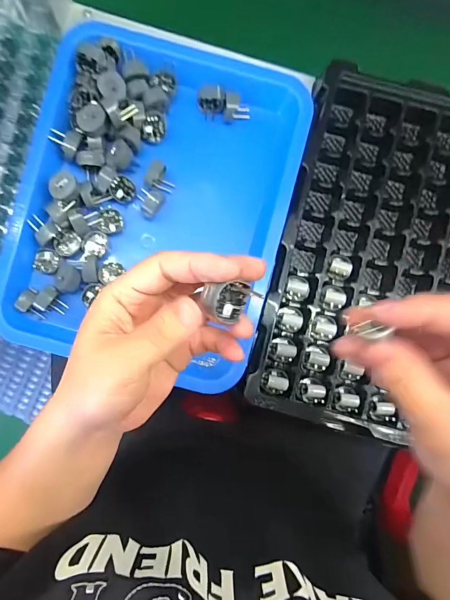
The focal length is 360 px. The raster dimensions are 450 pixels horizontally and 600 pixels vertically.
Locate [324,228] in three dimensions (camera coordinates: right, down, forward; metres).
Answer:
(0.104, -0.075, 0.412)

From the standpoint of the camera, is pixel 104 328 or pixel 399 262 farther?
pixel 399 262

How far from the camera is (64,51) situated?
36.5 cm

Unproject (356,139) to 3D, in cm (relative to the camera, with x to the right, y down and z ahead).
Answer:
(13.1, -16.2, 39.8)

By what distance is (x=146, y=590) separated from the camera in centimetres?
21.8

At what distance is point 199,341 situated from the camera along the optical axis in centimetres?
24.2

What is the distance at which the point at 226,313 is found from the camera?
0.206 m

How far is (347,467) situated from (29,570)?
38.6 centimetres

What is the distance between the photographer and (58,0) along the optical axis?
380 millimetres

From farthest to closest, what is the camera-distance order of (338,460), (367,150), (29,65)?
(338,460), (367,150), (29,65)

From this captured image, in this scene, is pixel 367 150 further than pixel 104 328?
Yes

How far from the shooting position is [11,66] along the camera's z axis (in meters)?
0.313

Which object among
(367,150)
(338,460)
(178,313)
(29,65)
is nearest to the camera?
(178,313)

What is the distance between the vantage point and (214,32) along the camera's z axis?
4.722 feet

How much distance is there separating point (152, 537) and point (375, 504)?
306 mm

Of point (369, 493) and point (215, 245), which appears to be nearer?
point (215, 245)

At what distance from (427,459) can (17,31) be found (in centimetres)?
44.4

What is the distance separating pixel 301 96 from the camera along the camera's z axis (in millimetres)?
384

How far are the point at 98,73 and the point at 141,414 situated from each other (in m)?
0.333

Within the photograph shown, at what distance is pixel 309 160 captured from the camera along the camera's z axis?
0.383m

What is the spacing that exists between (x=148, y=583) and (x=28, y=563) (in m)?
0.093

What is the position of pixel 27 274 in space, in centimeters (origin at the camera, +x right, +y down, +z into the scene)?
(-20.8, -2.6, 36.2)

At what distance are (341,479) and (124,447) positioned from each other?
11.25 inches
